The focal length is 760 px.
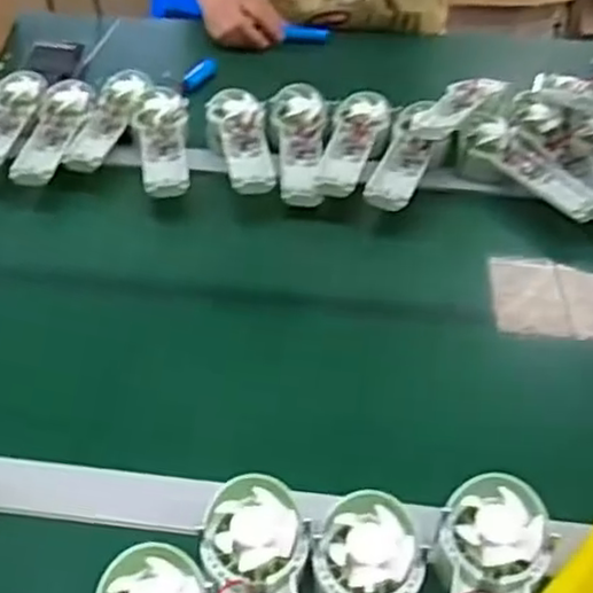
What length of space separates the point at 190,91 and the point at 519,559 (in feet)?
2.358

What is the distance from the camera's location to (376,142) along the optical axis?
799 mm

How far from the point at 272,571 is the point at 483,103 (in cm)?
56.4

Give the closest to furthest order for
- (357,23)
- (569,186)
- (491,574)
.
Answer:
1. (491,574)
2. (569,186)
3. (357,23)

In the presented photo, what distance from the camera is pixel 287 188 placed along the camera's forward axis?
74.8 centimetres

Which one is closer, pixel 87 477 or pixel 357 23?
pixel 87 477

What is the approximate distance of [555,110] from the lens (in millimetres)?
835

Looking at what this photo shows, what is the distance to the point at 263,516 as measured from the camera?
17.53 inches

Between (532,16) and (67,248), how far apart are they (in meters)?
1.807

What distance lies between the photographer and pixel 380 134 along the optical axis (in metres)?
0.809

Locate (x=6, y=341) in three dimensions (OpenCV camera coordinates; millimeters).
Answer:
(-364, 56, 946)

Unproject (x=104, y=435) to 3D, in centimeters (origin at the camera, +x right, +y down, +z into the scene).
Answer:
(-25.8, 18.7, 101.7)

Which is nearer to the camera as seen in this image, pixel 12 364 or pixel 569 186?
pixel 569 186

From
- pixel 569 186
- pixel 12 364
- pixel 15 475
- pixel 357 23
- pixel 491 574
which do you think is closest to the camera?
pixel 491 574

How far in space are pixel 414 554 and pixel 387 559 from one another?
2.0cm

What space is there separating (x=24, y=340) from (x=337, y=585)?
25.08 inches

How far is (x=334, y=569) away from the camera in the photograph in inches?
17.51

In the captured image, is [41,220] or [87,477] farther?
[41,220]

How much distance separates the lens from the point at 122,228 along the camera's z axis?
2.835 ft

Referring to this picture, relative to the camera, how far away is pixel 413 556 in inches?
17.16

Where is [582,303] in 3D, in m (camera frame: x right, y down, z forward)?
(0.252, 0.006, 0.682)

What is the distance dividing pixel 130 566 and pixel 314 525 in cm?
10.8

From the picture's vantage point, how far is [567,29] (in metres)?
2.293
